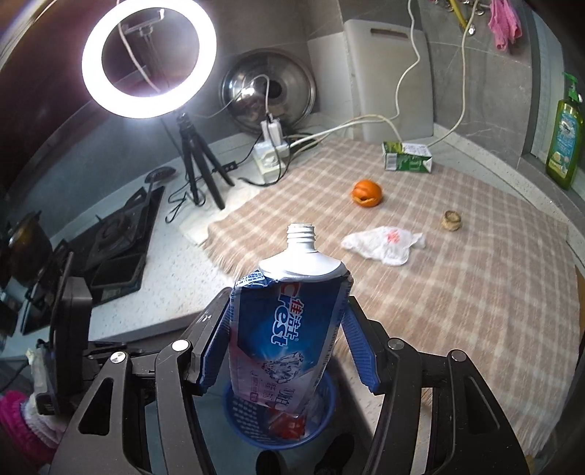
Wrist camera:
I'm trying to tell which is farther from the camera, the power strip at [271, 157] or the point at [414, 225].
power strip at [271, 157]
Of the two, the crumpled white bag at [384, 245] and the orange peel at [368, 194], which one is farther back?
orange peel
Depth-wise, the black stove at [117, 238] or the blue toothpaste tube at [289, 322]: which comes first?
blue toothpaste tube
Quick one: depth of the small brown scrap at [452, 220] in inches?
11.0
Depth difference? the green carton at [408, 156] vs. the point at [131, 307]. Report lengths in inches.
3.2
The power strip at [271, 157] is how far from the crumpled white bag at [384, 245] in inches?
12.1
